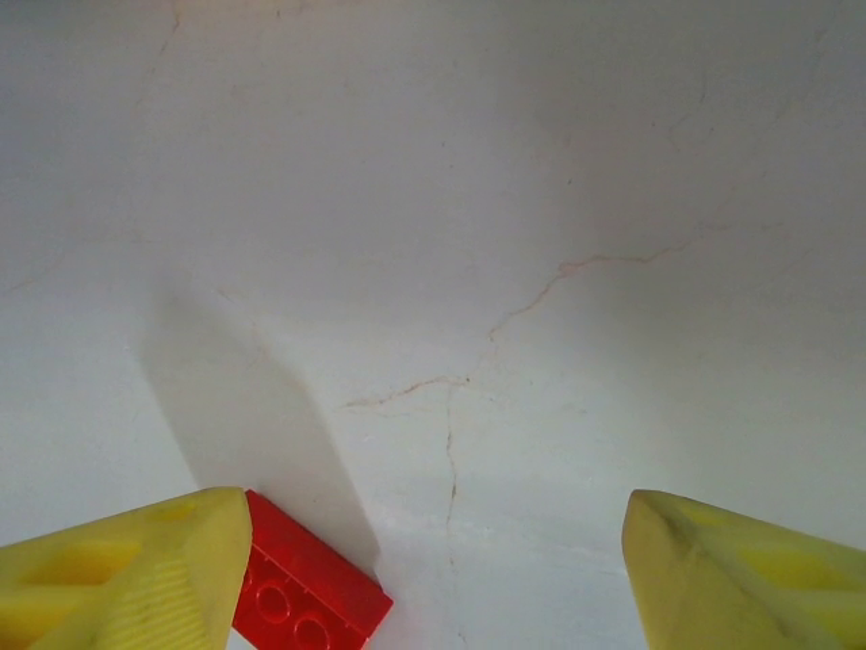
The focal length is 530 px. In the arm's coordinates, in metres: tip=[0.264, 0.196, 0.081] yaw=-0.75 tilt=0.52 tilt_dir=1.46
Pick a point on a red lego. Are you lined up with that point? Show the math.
Red lego: pixel (305, 596)
Going straight down, the gripper lands at: (512, 426)
Error right in the image: about -0.060 m
Error up in the image: about -0.054 m
Image right, in the arm's axes = (cos(yaw), sin(yaw)) = (cos(-0.75), sin(-0.75)) = (0.732, -0.682)
Image up, in the arm's axes = (-sin(yaw), cos(yaw)) = (0.682, 0.732)
Move = error right * image right + error up * image up = -0.060 * (0.732, -0.682) + (-0.054) * (0.682, 0.732) = (-0.081, 0.001) m
Goal = tip + move = (0.264, 0.196) + (-0.081, 0.001) = (0.183, 0.197) m
Length of the move = sqrt((-0.081)^2 + 0.001^2) = 0.081 m
Lined up (within 0.02 m)? 0.081 >= 0.02, so no
